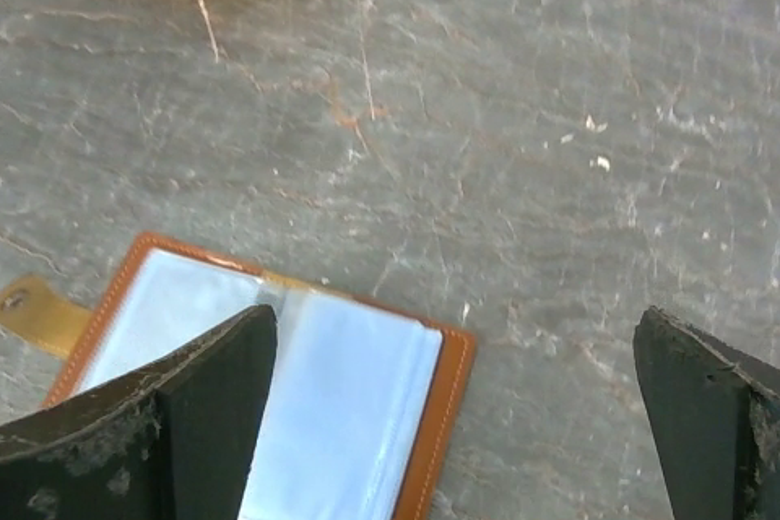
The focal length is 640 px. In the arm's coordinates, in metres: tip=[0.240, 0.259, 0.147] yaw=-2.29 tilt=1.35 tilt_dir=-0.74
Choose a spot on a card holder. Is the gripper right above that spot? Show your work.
Card holder: at (369, 376)
Where the gripper would land: (422, 429)
Offset right in the image ≈ -0.022 m
Offset up in the image ≈ 0.021 m
Image right, in the arm's axes = (cos(yaw), sin(yaw)) = (cos(-2.29), sin(-2.29)) = (-0.659, -0.752)
Image up, in the arm's axes = (-sin(yaw), cos(yaw)) = (0.752, -0.659)
Move = offset right × image right + offset up × image up = -0.022 × (-0.659, -0.752) + 0.021 × (0.752, -0.659) = (0.030, 0.003) m
Target = tip + move = (0.240, 0.259) + (0.030, 0.003) = (0.270, 0.262) m
Length of the move = √(0.030² + 0.003²) = 0.030 m
Lined up (within 0.02 m)? 0.030 ≥ 0.02, so no
